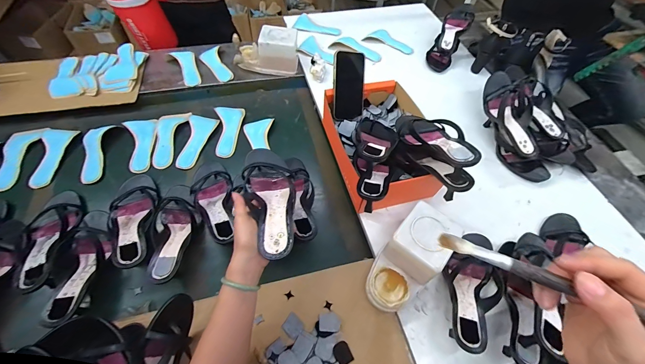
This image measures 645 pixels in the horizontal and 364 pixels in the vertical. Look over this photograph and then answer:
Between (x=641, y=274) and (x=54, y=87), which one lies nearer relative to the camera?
(x=641, y=274)

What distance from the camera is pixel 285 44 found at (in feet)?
2.707

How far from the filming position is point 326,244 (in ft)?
2.039

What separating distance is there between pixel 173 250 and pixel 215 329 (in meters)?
0.217

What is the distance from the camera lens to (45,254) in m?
0.543

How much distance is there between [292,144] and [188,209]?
316 millimetres

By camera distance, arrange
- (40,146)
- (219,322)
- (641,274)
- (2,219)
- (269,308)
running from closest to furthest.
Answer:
(641,274) → (219,322) → (269,308) → (2,219) → (40,146)

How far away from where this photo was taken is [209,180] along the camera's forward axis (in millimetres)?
664

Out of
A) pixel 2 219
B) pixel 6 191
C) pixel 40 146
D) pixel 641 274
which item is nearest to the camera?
pixel 641 274

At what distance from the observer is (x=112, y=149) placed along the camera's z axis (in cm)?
73.1

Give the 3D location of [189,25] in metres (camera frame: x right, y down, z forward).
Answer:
(-0.506, -0.594, 1.072)

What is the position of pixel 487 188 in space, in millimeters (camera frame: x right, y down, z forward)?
(410, 15, 705)

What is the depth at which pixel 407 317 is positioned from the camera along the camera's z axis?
0.521 meters

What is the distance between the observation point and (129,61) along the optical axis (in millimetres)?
881

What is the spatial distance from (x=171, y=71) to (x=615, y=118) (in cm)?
172.4

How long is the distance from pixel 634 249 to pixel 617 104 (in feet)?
2.865

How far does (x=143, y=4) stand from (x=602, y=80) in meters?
1.720

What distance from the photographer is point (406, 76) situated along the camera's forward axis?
93.9 centimetres

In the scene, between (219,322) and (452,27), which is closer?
(219,322)

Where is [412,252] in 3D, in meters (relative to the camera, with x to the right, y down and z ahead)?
(0.154, 0.121, 0.486)

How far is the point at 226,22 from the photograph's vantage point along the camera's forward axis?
1184 millimetres

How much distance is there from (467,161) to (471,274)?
0.787 feet

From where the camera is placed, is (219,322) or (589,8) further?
(589,8)
